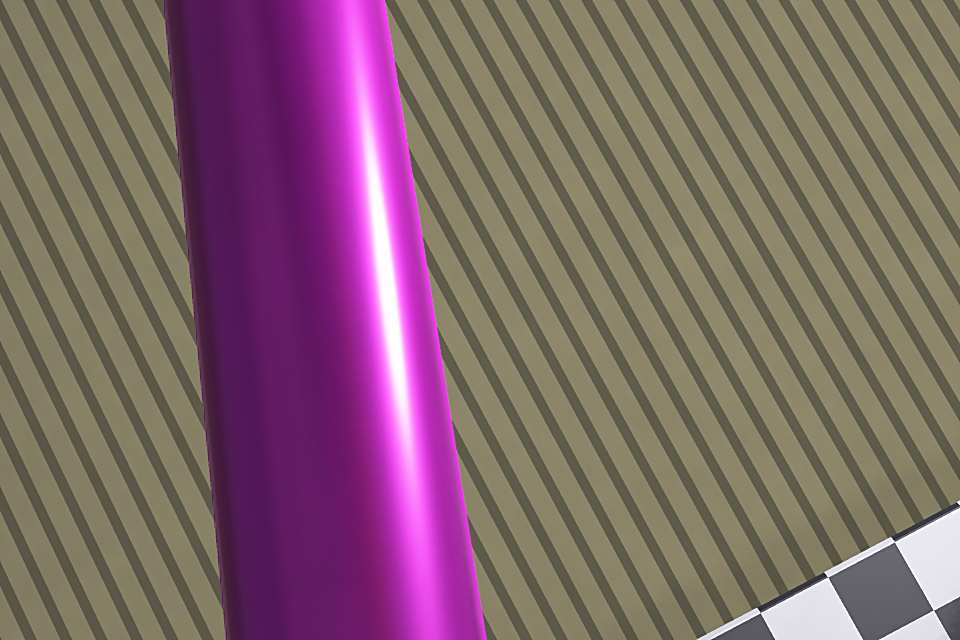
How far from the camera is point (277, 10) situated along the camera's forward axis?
47.1 centimetres

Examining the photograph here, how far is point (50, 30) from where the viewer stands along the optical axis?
6.069ft

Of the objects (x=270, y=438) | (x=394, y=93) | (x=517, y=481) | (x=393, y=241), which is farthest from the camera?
(x=517, y=481)

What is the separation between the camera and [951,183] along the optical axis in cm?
181.4

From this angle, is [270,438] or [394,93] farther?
[394,93]

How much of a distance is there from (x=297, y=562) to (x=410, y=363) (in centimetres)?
5.0

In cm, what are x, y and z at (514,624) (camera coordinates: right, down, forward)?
(2.7, 23.9, 172.3)

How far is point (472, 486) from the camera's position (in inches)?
68.94

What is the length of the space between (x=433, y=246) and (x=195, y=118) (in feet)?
4.372

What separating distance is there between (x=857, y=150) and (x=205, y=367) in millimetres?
1432

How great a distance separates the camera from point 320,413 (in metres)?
0.424

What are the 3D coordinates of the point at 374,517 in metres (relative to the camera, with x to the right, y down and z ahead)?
(-0.020, 0.037, 0.414)

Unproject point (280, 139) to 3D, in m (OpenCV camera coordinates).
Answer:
(-0.041, -0.037, 0.455)

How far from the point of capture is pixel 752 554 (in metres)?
1.737

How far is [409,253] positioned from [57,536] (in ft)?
4.394

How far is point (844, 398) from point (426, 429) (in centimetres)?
137.1

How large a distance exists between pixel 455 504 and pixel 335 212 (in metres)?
0.065

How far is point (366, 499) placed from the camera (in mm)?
415

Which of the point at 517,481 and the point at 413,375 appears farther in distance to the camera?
the point at 517,481

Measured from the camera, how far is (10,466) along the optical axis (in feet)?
5.761

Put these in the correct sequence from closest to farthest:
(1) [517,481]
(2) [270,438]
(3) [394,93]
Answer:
(2) [270,438] → (3) [394,93] → (1) [517,481]

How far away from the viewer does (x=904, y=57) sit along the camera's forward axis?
72.52 inches
